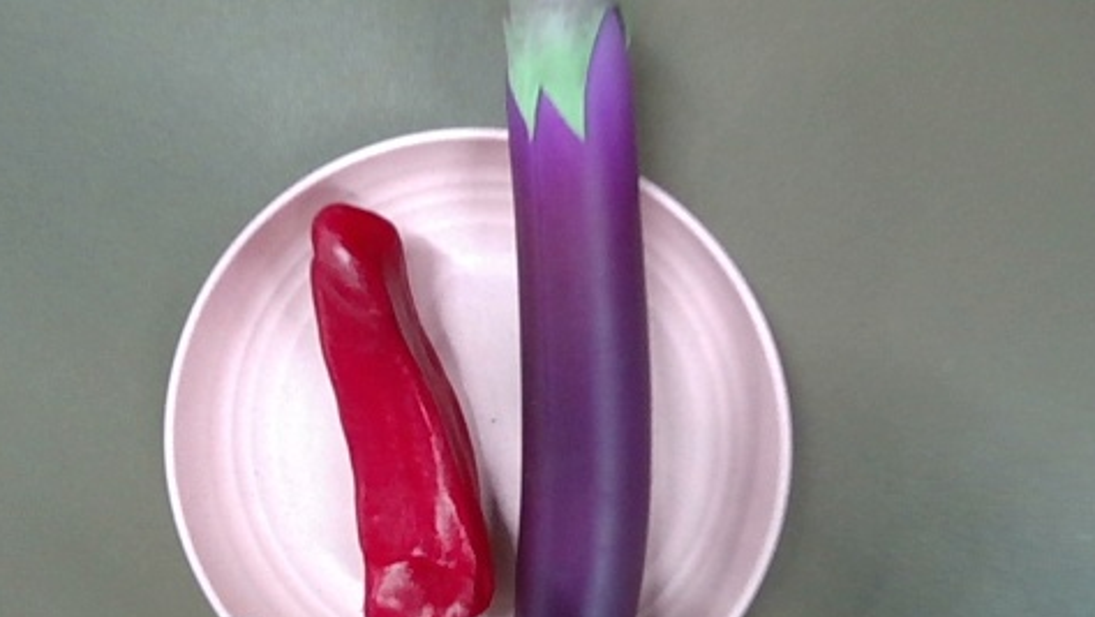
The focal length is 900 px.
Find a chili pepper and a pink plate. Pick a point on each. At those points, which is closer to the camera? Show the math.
Chili pepper: at (396, 444), depth ≈ 26.8 cm
Pink plate: at (255, 444), depth ≈ 30.3 cm
Compare the depths: 26.8 < 30.3
Closer: chili pepper
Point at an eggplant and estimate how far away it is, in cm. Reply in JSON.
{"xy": [580, 398], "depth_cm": 25.2}
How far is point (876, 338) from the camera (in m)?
0.301
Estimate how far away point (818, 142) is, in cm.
29.9
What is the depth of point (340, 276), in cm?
26.1
